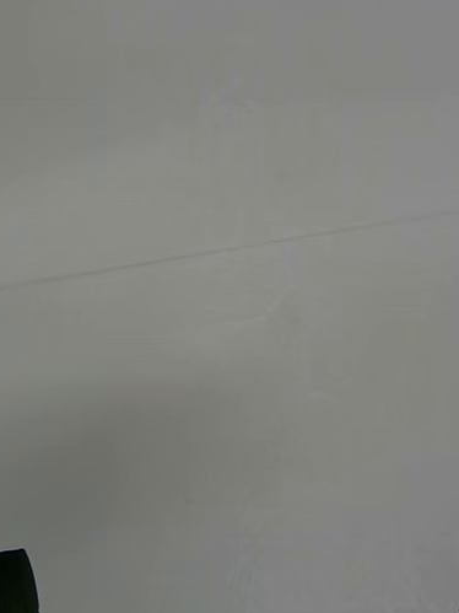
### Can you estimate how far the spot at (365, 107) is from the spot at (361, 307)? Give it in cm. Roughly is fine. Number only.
19

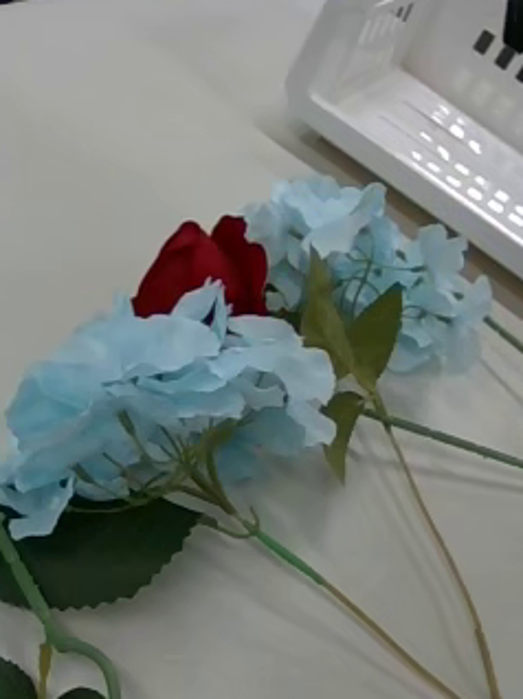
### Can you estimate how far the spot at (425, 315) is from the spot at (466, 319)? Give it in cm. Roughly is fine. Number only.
3

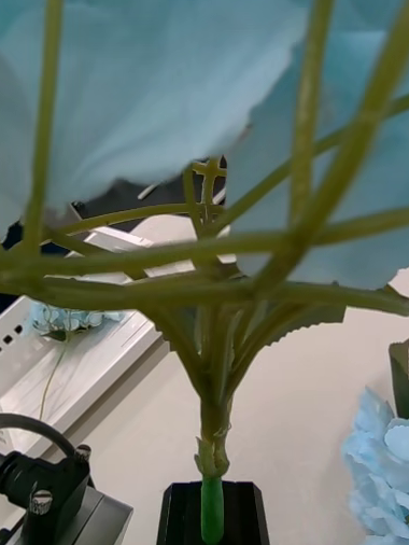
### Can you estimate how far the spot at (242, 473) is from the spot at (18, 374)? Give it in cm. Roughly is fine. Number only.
51

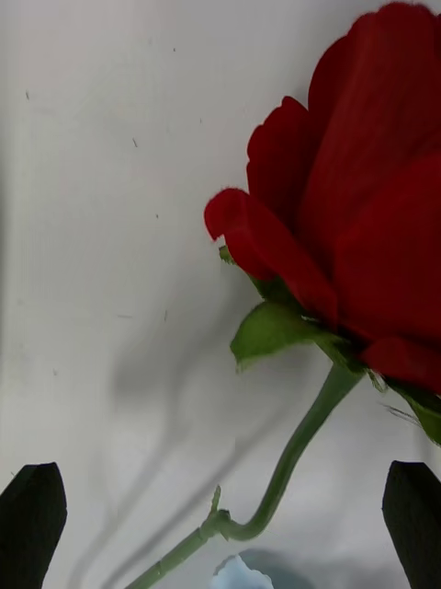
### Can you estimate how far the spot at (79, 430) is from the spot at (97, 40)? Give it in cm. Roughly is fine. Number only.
13

